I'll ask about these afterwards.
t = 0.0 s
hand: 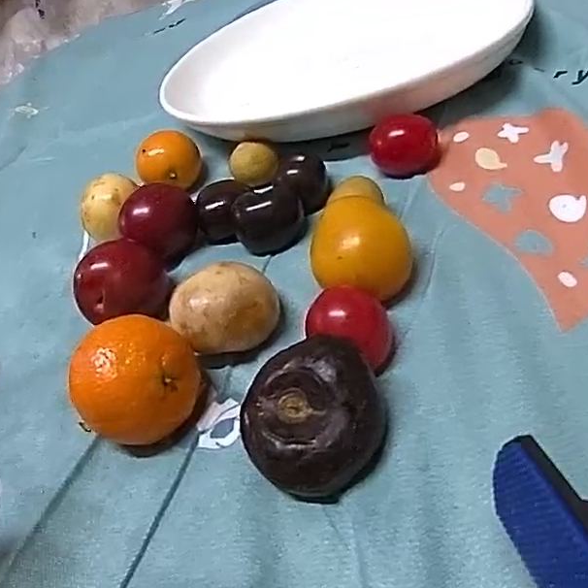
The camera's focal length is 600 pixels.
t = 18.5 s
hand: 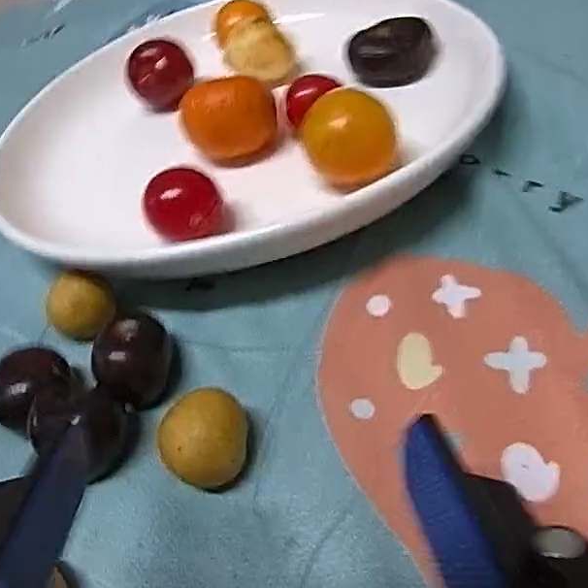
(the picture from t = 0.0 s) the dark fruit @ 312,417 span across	4.4 cm
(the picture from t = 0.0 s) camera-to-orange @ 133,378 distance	19.1 cm
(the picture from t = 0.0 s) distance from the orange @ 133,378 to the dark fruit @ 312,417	6.1 cm
